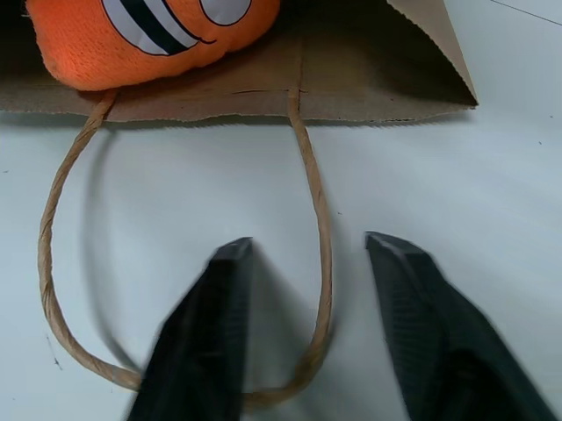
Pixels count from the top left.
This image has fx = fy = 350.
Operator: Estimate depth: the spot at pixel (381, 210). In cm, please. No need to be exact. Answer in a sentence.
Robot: The camera is separated from the spot at pixel (381, 210) by 11 centimetres.
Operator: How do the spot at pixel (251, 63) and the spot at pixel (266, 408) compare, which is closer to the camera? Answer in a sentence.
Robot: Depth-wise, of the spot at pixel (251, 63) and the spot at pixel (266, 408), the nearer is the spot at pixel (266, 408).
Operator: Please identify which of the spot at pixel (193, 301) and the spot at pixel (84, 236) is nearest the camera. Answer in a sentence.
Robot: Between the spot at pixel (193, 301) and the spot at pixel (84, 236), the one that comes first in depth is the spot at pixel (193, 301).
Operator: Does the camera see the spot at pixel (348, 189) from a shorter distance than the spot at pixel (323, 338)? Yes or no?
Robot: No
